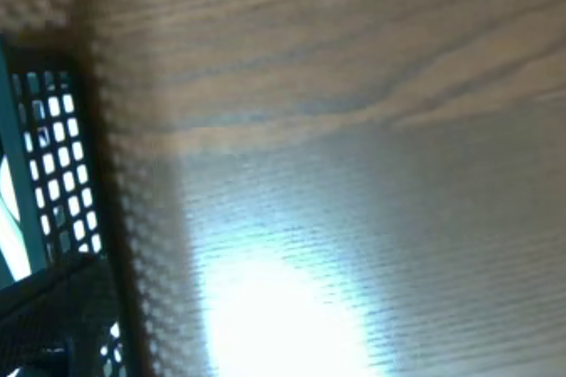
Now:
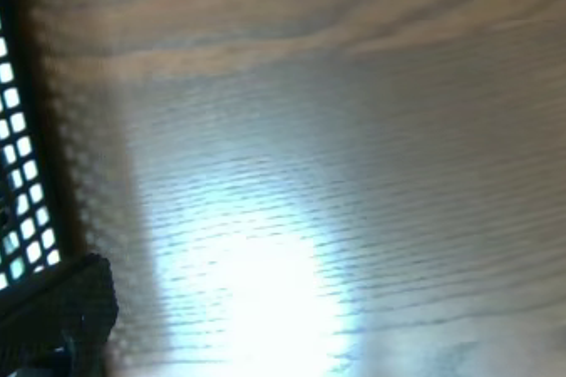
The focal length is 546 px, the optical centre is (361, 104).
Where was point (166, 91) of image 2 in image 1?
[223, 164]
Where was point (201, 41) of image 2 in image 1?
[258, 116]
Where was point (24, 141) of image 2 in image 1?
[91, 215]
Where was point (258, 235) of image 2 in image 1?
[310, 304]
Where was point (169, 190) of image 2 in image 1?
[224, 260]
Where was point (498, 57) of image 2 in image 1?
[540, 127]
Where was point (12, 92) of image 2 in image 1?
[83, 169]
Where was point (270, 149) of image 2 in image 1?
[322, 219]
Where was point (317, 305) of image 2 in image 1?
[367, 375]
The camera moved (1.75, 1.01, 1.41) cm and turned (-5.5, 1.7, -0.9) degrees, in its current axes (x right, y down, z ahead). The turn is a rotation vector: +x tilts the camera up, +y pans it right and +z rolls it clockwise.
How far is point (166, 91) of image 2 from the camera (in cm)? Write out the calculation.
Same point in image 1: (223, 164)
Lens distortion: small
Without the rotation = (223, 164) rotated by (5.5, -1.7, 0.9) degrees = (206, 109)
Disparity in x = 206 − 166 = 40 px
Pixels from centre = 206 − 361 = -155 px
Depth = (focal length × move right − pixels from centre × move ahead) ÷ disparity = (546 × 1.75 − (-155) × 1.41) ÷ 40 = (955.5 − (-218.55)) ÷ 40 = 1174.05 ÷ 40 = 29.4 cm
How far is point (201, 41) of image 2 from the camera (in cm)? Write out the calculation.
Same point in image 1: (258, 116)
Lens distortion: small
Without the rotation = (258, 116) rotated by (5.5, -1.7, 0.9) degrees = (241, 62)
Disparity in x = 241 − 201 = 40 px
Pixels from centre = 241 − 361 = -120 px
Depth = (focal length × move right − pixels from centre × move ahead) ÷ disparity = (546 × 1.75 − (-120) × 1.41) ÷ 40 = (955.5 − (-169.2)) ÷ 40 = 1124.7 ÷ 40 = 28.1 cm
